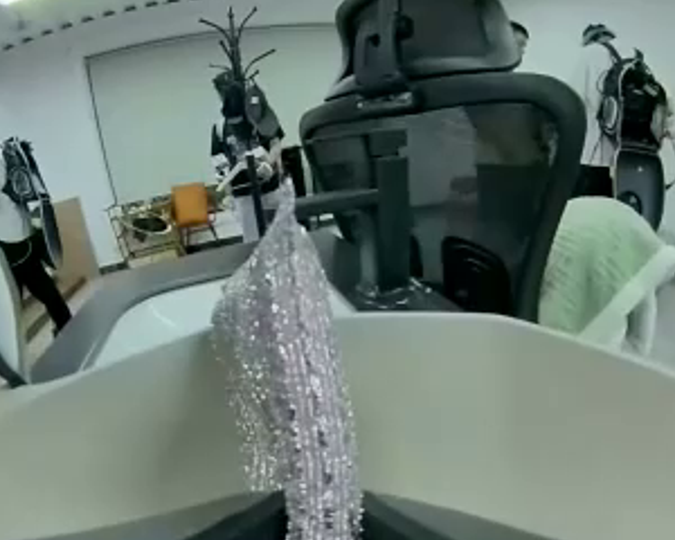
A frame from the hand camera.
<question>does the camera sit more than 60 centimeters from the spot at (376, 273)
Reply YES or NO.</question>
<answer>NO</answer>
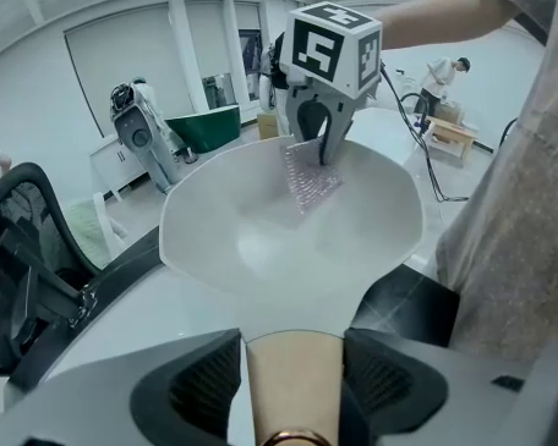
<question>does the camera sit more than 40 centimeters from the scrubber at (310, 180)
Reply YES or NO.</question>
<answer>NO</answer>
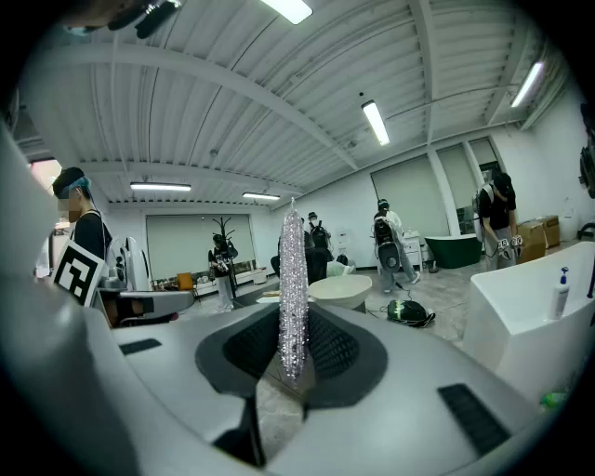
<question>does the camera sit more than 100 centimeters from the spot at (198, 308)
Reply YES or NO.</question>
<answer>YES</answer>
